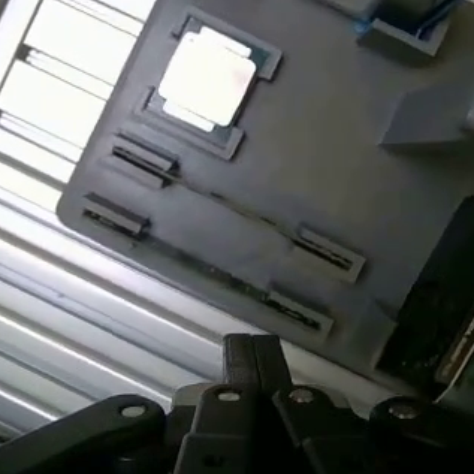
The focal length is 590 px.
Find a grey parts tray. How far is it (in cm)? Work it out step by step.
Location: (272, 208)
Edges: (218, 305), (353, 25)
Size in pixels = √((353 - 218)² + (305 - 25)²) = 311 px
Real size ≈ 17.0 cm
Distance = focal length × real size / size in pixels = 590 × 17.0 / 311 = 32.3 cm
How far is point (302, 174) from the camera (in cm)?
32.0
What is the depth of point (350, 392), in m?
0.33
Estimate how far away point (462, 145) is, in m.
0.22
